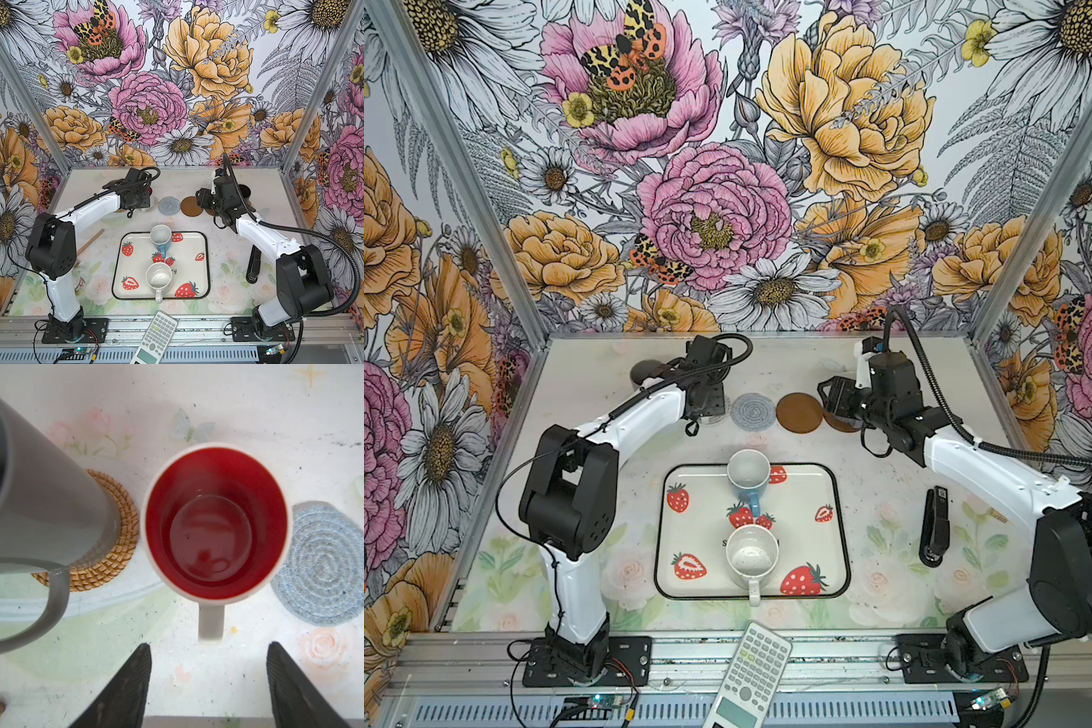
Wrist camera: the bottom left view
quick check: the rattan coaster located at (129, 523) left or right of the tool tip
Left
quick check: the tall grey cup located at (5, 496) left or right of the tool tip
Left
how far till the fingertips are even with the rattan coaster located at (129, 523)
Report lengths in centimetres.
11.8 cm
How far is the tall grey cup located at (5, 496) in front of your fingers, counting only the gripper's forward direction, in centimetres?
1.4 cm
